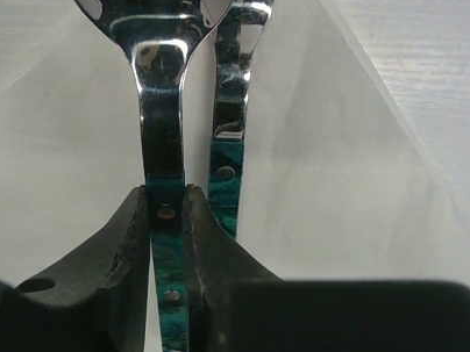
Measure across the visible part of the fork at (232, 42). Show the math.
Actual size ≈ 1.3 cm
Edges: (215, 39), (255, 46)
Size in pixels = √((255 − 215)² + (46 − 39)²) = 41 px
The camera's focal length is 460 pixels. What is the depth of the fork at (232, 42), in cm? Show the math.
Depth = focal length × actual size / size in pixels = 460 × 1.3 / 41 = 14.6 cm
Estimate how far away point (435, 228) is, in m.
0.192
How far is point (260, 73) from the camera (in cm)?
16.0
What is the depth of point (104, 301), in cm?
6.4
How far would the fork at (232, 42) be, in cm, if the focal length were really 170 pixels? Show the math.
Depth = focal length × actual size / size in pixels = 170 × 1.3 / 41 = 5.4 cm
